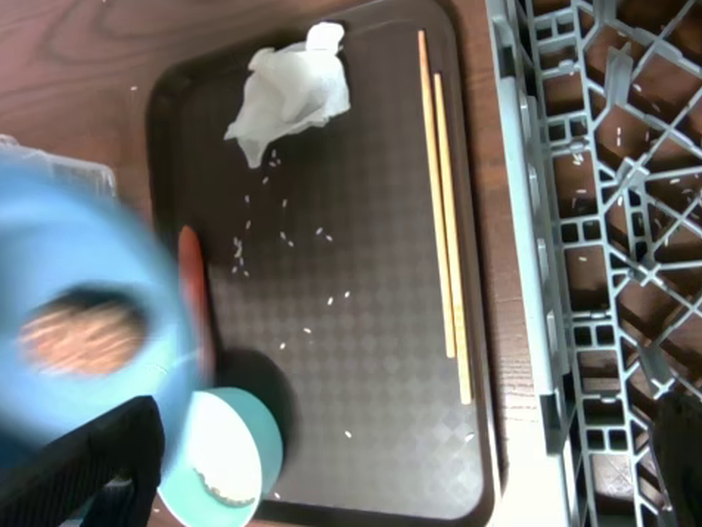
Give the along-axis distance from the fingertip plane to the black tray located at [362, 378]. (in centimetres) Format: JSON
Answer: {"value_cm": 23.5}
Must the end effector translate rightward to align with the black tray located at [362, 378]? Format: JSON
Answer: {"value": false}
